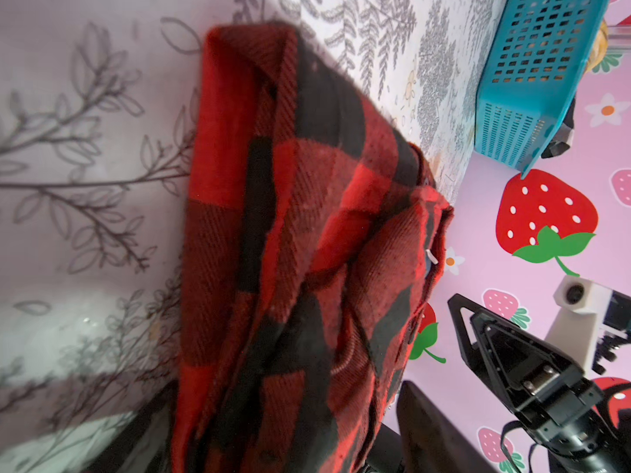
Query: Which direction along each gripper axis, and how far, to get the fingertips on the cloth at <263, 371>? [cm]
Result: left by 0.7 / up by 2.3 / back by 1.0
